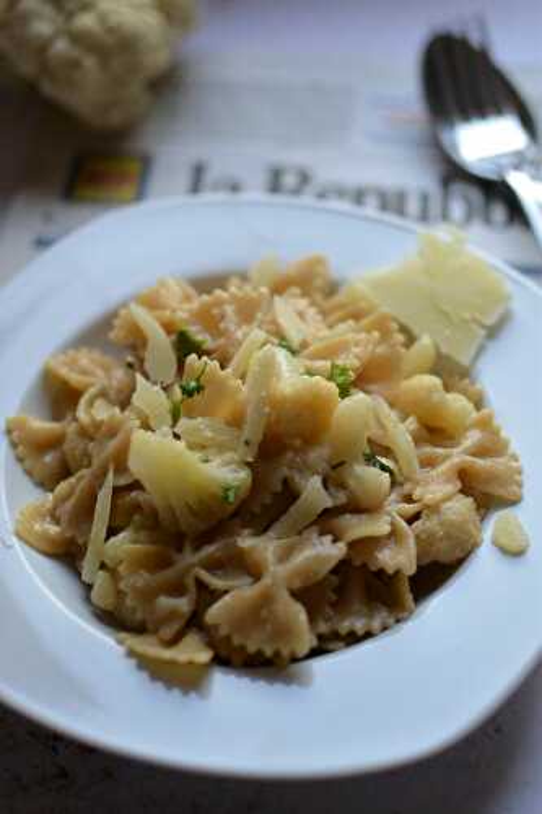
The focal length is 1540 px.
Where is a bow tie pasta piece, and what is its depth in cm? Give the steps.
Pixel: (83, 378)
Edges: (46, 381), (132, 376)
Size in pixels = √((132 − 46)² + (381 − 376)²) = 86 px
Actual size ≈ 3.3 cm
Distance from the camera = focal length × actual size ÷ size in pixels = 1540 × 3.3 ÷ 86 = 59.1 cm
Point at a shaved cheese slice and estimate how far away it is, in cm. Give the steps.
Pixel: (443, 295)
Edges: (370, 272), (498, 319)
Size in pixels = √((498 − 370)² + (319 − 272)²) = 136 px
Actual size ≈ 5.3 cm
Distance from the camera = focal length × actual size ÷ size in pixels = 1540 × 5.3 ÷ 136 = 60.0 cm
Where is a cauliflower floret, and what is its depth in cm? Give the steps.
Pixel: (187, 481)
Edges: (131, 451), (236, 505)
Size in pixels = √((236 − 131)² + (505 − 451)²) = 118 px
Actual size ≈ 3.9 cm
Distance from the camera = focal length × actual size ÷ size in pixels = 1540 × 3.9 ÷ 118 = 50.9 cm
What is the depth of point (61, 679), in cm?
48.4
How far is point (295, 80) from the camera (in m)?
0.794
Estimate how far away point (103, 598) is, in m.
0.521
